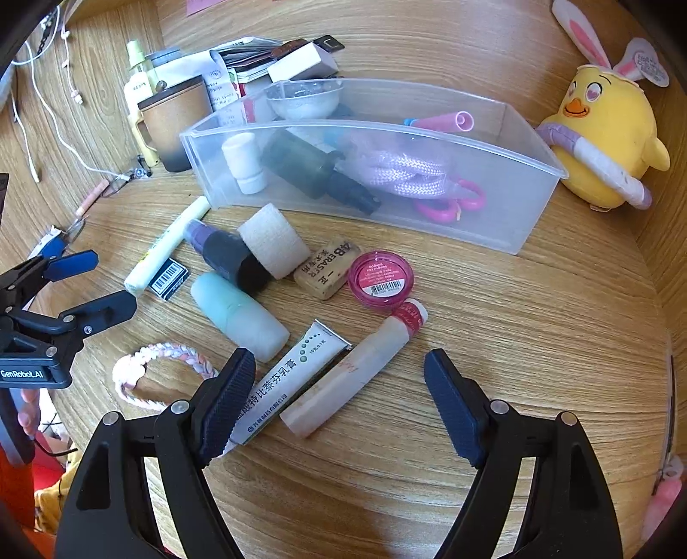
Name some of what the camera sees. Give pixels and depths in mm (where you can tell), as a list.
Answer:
- pinkish stick (357,370): 108 mm
- white roll (275,245): 131 mm
- braided bracelet (161,372)
- mint tube (238,316): 128 mm
- ointment tube (288,383): 105 mm
- pink jar (380,277): 141 mm

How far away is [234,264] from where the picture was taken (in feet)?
0.443

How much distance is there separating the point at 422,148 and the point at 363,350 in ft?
0.348

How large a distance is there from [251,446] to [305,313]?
0.246ft

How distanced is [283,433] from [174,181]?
0.310m

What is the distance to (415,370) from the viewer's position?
0.391 feet

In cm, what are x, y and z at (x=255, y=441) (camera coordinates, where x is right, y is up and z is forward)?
(-3.8, -7.1, 10.2)

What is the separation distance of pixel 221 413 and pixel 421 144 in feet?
0.487

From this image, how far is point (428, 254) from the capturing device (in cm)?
16.2

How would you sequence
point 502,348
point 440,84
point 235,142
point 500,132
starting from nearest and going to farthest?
point 502,348 → point 235,142 → point 500,132 → point 440,84

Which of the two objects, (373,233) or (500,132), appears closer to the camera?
(373,233)

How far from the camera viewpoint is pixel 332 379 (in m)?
0.105

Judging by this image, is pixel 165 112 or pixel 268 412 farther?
pixel 165 112

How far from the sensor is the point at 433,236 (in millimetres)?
171

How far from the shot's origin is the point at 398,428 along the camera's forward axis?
10.3cm

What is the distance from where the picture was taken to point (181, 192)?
245 millimetres

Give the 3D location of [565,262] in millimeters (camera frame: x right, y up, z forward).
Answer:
(176, 18, 150)

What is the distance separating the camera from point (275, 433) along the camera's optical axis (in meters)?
0.105
